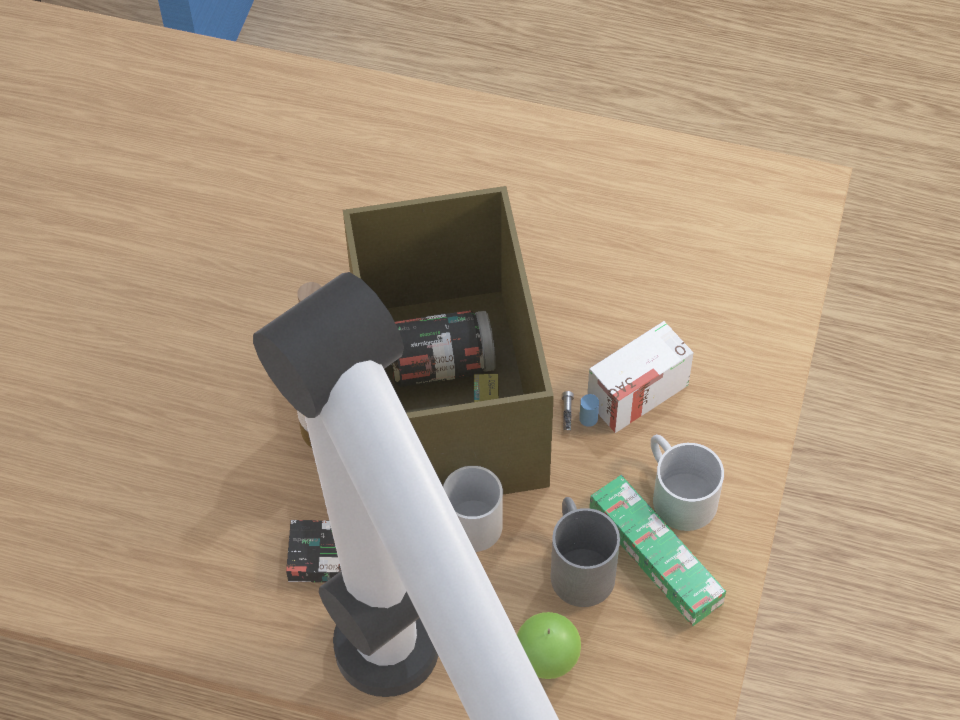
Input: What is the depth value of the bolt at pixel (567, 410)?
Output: It's 2.44 m away.
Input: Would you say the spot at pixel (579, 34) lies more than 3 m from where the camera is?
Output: yes
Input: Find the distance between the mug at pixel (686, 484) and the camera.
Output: Depth: 2.39 m.
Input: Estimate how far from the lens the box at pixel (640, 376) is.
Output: I'd estimate 2.39 m.
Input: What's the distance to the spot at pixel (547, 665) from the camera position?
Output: Its depth is about 2.22 m.
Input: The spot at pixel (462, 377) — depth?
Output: 2.45 m from the camera.
